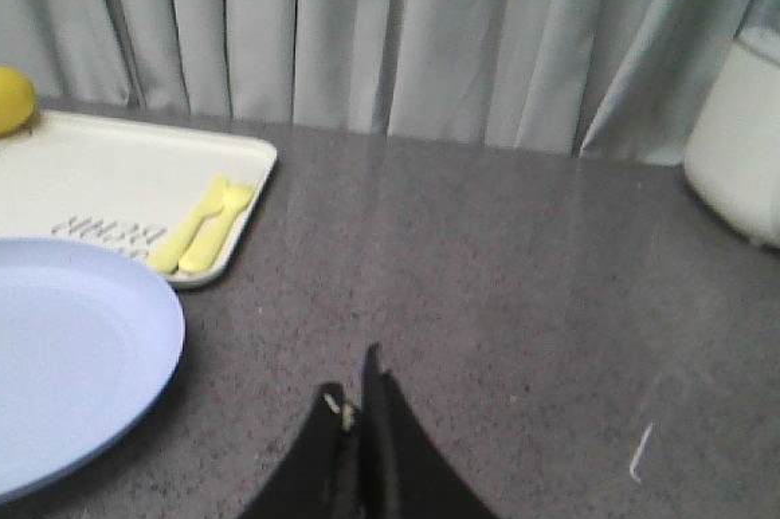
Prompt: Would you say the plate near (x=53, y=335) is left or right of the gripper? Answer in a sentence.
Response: Aligning the TCP with the plate near (x=53, y=335) requires a shift to the left.

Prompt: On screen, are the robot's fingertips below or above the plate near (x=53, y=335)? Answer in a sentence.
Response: The robot's fingertips appear below the plate near (x=53, y=335) in the photo.

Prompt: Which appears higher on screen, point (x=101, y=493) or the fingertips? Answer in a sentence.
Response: The fingertips are higher in the photo.

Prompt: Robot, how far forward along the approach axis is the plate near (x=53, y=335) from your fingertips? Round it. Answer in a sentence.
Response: Only counting the approach direction, the plate near (x=53, y=335) is forward of the fingertip plane by 28 cm.

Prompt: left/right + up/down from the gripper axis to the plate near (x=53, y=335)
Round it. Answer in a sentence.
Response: The alignment correction needed for the plate near (x=53, y=335) in the gripper's frame is 19 cm left and 13 cm down.

